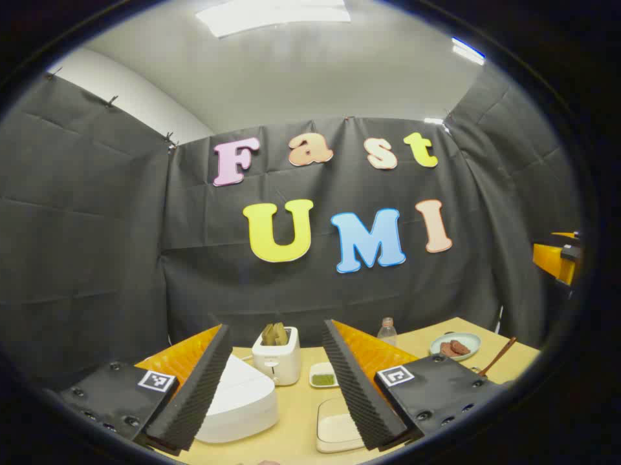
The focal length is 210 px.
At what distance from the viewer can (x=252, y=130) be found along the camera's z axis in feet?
3.738

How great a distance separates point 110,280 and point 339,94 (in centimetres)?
294.2

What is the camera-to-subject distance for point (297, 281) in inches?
36.53

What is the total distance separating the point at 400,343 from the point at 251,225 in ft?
3.063

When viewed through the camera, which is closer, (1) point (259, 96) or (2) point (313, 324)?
(2) point (313, 324)

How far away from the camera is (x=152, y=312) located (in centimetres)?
78.6

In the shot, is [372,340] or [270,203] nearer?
[372,340]

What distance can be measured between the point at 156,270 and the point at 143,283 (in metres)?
0.133

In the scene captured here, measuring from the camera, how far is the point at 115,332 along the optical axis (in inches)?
19.72

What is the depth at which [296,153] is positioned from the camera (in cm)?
107.4

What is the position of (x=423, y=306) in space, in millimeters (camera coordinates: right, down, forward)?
(581, 402, 860)

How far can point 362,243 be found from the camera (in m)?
0.965

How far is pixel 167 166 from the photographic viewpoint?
1100 millimetres

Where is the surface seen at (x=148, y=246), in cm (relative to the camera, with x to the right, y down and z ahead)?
(-87.5, 8.6, 87.2)

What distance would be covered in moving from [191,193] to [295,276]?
81.0 centimetres

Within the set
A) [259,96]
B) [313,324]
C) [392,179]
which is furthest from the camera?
[259,96]

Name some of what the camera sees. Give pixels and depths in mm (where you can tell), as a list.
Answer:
- pale rectangular tray [338,432]
- wooden table [295,413]
- clear bottle [387,331]
- wooden handle [499,356]
- white toaster [277,361]: 486 mm

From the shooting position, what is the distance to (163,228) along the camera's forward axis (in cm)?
99.8
